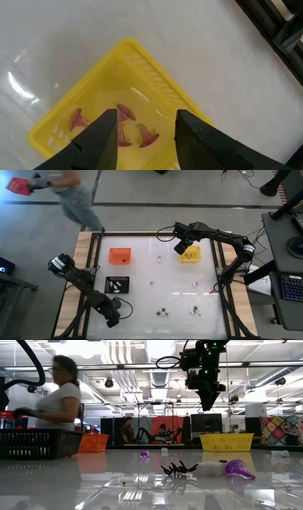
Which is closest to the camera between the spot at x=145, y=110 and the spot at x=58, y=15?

The spot at x=58, y=15.

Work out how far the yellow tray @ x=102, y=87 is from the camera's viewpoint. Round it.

About 25 centimeters.

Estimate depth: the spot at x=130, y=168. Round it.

About 27 centimeters.

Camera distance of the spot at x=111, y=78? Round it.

About 25 centimeters.

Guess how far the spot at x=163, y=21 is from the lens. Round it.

About 26 centimeters.

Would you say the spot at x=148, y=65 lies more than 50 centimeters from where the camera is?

No.

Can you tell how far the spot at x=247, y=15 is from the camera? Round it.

About 29 centimeters.

